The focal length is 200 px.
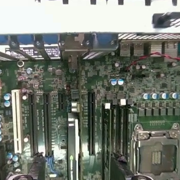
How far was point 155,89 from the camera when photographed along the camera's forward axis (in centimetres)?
29.6

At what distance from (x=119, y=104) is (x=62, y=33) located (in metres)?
0.170

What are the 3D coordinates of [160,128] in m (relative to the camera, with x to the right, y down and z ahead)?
(0.101, 0.056, 0.300)

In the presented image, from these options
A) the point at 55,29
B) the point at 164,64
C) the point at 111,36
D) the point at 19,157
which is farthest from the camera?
the point at 164,64

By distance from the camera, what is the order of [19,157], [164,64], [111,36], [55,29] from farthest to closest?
1. [164,64]
2. [19,157]
3. [111,36]
4. [55,29]

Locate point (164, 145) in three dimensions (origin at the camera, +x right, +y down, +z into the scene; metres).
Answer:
(0.108, 0.080, 0.300)

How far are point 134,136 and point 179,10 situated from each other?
7.75 inches

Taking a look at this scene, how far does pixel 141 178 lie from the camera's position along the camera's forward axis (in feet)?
0.355

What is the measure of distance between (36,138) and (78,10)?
0.659ft

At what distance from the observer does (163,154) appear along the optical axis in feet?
0.988

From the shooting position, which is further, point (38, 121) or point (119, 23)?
point (38, 121)

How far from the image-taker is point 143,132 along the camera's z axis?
29.3 centimetres

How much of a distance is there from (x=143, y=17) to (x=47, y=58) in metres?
0.145

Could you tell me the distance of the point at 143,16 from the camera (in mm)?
133

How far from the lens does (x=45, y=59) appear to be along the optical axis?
0.266m

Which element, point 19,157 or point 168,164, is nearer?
point 19,157

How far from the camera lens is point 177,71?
11.74 inches

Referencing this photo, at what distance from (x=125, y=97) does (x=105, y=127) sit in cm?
5.1

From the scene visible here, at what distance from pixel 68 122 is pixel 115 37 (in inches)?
4.05

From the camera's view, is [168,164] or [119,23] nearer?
[119,23]

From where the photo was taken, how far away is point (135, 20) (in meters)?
0.132

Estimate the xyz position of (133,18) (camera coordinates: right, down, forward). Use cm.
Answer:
(2.7, -4.5, 13.2)

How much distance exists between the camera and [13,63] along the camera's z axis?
266 mm
